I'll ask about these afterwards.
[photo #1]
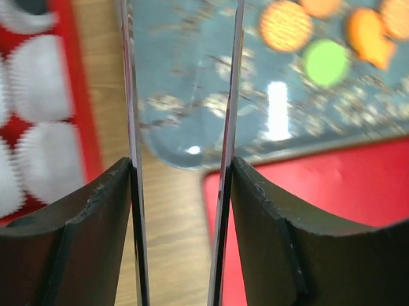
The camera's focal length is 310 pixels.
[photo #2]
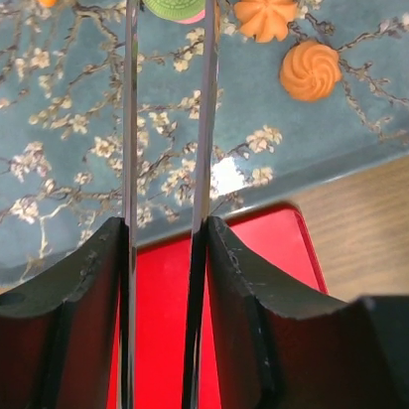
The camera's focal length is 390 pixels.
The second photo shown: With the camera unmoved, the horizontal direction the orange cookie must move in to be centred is left.
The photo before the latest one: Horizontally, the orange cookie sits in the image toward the right.
